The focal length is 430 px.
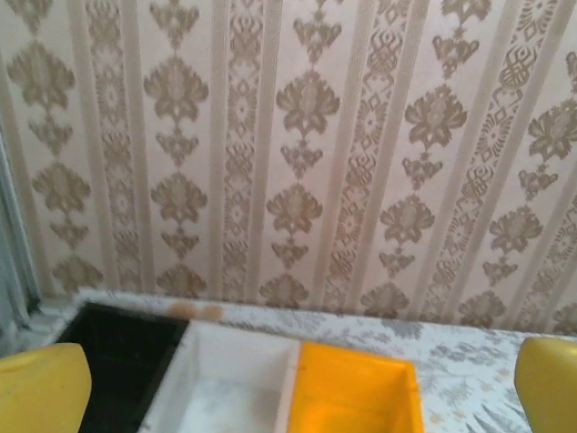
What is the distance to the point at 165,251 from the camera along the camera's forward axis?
0.57m

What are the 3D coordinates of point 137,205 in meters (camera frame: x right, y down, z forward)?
(-0.188, -0.013, 0.539)

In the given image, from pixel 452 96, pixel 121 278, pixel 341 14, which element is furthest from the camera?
pixel 121 278

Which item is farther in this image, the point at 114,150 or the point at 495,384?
the point at 495,384

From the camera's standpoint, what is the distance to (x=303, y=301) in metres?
0.61

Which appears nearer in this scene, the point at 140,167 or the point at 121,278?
the point at 140,167

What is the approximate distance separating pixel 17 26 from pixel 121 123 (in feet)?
0.44

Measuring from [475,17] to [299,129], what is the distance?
0.690 feet

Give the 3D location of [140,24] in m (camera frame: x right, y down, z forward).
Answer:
(-0.148, -0.192, 0.426)

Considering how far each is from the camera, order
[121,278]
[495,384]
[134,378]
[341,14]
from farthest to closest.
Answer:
1. [121,278]
2. [495,384]
3. [134,378]
4. [341,14]

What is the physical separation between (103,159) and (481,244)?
1.580ft

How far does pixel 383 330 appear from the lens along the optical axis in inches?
23.53

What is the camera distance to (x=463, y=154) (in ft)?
1.62

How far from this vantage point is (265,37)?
430mm

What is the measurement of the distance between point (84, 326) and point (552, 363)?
0.49 meters

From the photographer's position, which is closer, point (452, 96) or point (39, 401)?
point (39, 401)

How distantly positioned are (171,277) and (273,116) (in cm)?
27.0

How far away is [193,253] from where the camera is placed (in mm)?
575

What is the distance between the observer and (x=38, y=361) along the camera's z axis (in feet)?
0.27

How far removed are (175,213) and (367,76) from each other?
0.28 metres

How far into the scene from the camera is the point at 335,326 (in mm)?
595

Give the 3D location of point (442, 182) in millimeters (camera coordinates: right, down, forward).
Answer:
(184, -41, 513)

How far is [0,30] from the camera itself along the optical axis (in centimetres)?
43.0
